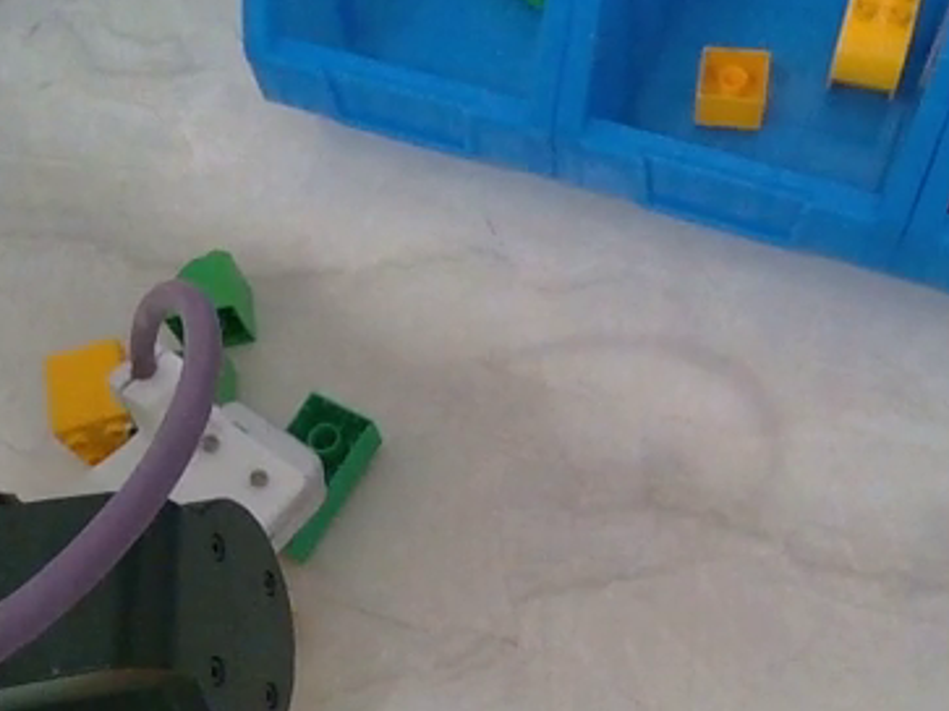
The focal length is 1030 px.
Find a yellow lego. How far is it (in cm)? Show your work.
Position in the image: (879, 19)
Opposite edges: (842, 22), (910, 39)
Apparent span = sqrt((910 - 842)^2 + (39 - 22)^2) = 70 px
True span ≈ 3.2 cm
Distance from the camera = focal length * true span / apparent span = 1030 * 3.2 / 70 = 47.1 cm
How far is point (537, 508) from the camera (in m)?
0.429
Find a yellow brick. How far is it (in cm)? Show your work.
Position in the image: (735, 74)
Opposite edges: (729, 126), (736, 50)
Apparent span = sqrt((736 - 729)^2 + (126 - 50)^2) = 76 px
True span ≈ 3.5 cm
Distance from the camera = focal length * true span / apparent span = 1030 * 3.5 / 76 = 47.4 cm
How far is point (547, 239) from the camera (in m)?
0.483
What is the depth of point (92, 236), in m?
0.496
